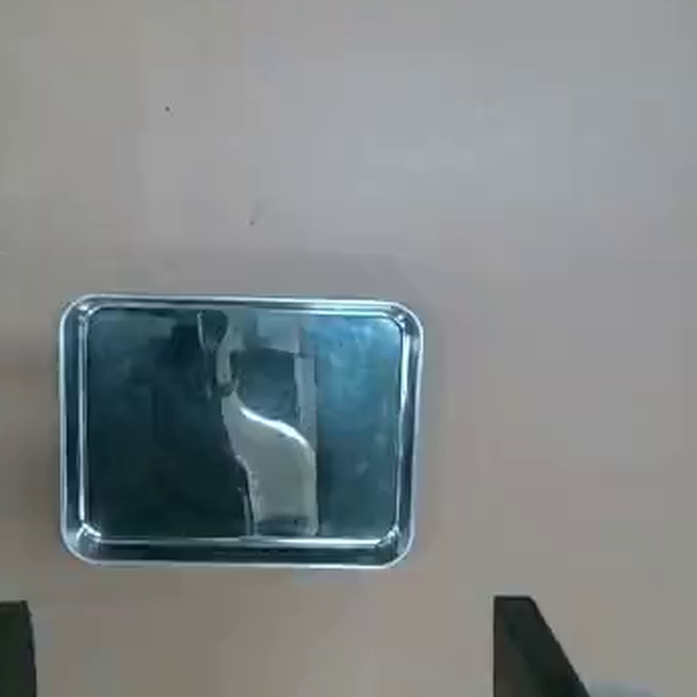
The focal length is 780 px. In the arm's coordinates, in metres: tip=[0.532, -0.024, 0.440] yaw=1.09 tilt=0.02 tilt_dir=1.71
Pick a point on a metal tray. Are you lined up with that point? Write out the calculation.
Metal tray: at (236, 432)
Where the gripper would land: (293, 343)
Offset right in the image ~ -0.043 m
Offset up in the image ~ -0.066 m
Image right, in the arm's axes = (cos(yaw), sin(yaw)) = (cos(1.09), sin(1.09)) = (0.462, 0.887)
Image up, in the arm's axes = (-sin(yaw), cos(yaw)) = (-0.887, 0.462)
Move = offset right * image right + offset up * image up = -0.043 * (0.462, 0.887) + (-0.066) * (-0.887, 0.462) = (0.039, -0.069) m
Target = tip + move = (0.532, -0.024) + (0.039, -0.069) = (0.571, -0.093) m
Length of the move = sqrt(0.039**2 + (-0.069)**2) = 0.079 m
Lined up (within 0.02 m)? 0.079 >= 0.02, so no
